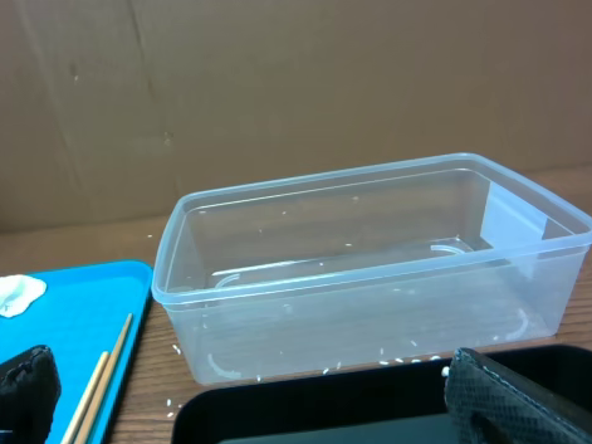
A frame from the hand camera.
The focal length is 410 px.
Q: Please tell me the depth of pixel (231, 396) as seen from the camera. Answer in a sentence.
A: The range from the camera to pixel (231, 396) is 0.262m.
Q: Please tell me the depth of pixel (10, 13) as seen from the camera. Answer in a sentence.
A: The range from the camera to pixel (10, 13) is 0.485m.
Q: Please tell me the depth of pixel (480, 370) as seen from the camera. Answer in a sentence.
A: The range from the camera to pixel (480, 370) is 0.087m.
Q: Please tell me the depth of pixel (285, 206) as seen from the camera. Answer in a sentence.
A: The range from the camera to pixel (285, 206) is 0.435m.
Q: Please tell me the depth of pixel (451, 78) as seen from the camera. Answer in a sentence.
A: The range from the camera to pixel (451, 78) is 0.569m.
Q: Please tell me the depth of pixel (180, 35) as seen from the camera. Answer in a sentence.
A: The range from the camera to pixel (180, 35) is 0.516m.
